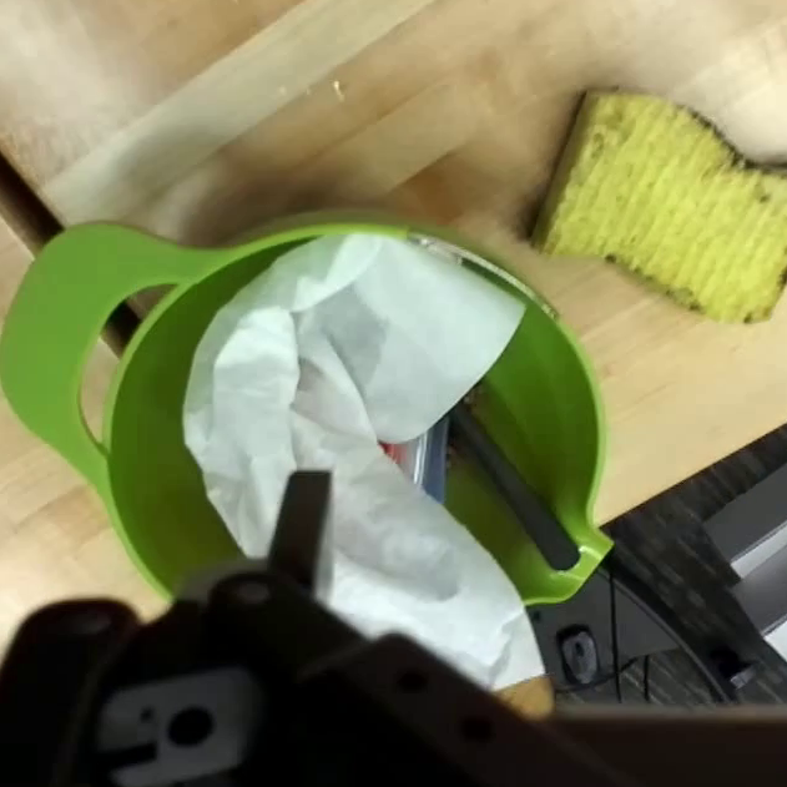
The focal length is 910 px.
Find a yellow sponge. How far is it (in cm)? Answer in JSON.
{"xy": [690, 208], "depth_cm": 37.4}
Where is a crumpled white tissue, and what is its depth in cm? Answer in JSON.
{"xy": [353, 363], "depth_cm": 35.3}
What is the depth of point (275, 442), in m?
0.32
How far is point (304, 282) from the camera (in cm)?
30.9
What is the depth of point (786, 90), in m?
0.39
